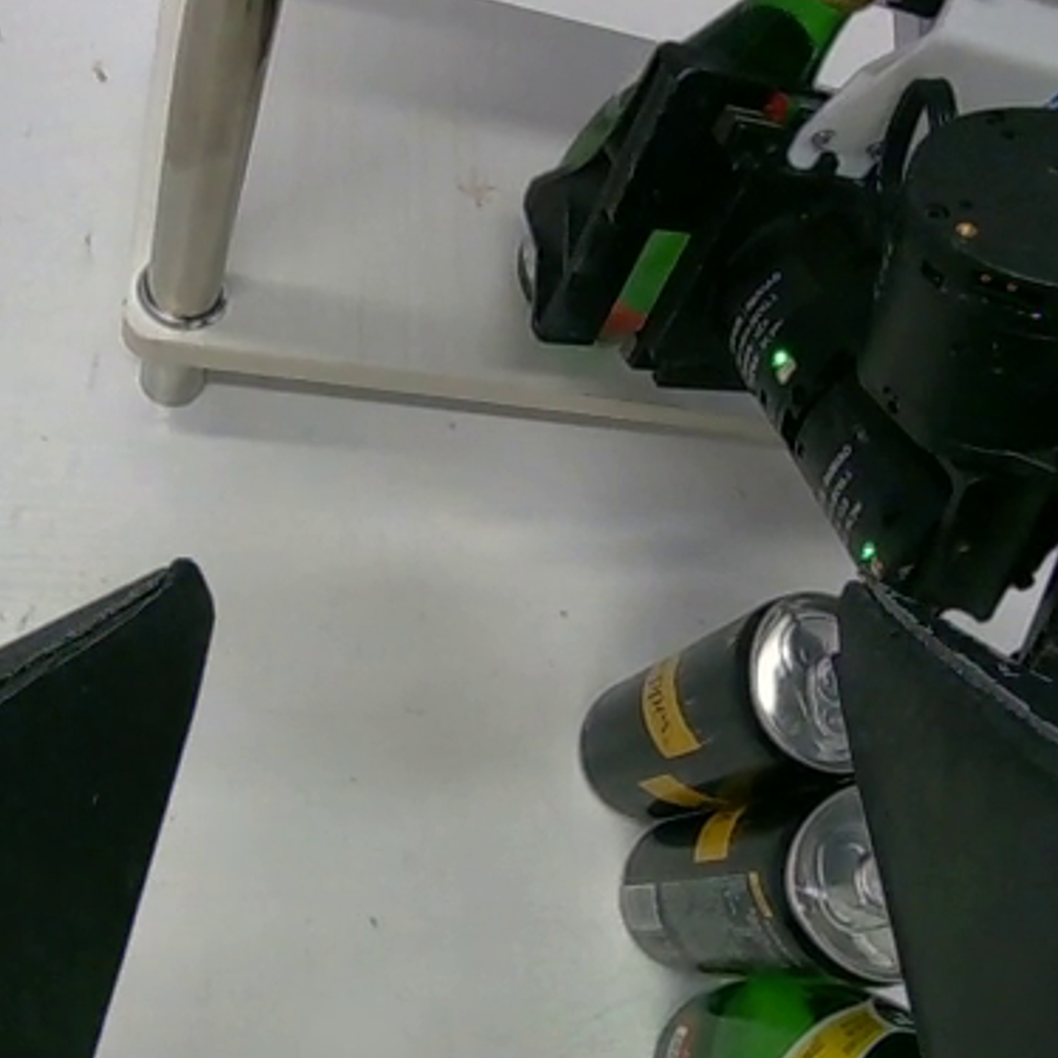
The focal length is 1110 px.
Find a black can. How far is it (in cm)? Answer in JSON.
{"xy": [731, 722], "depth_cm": 33.3}
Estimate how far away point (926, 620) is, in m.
0.125
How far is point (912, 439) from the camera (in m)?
0.260
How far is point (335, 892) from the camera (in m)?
0.393
